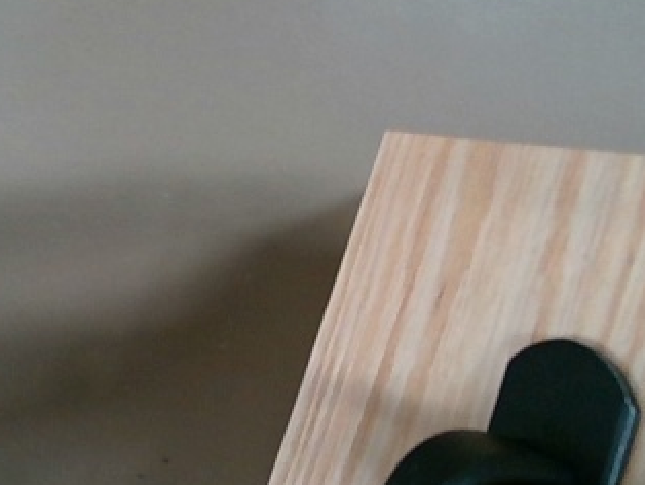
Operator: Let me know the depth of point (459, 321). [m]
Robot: 0.186
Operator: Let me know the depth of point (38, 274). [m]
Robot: 0.330
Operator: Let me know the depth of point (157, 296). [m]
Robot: 0.361
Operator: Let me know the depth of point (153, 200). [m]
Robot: 0.351
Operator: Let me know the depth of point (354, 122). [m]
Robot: 0.402
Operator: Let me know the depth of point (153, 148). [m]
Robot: 0.347
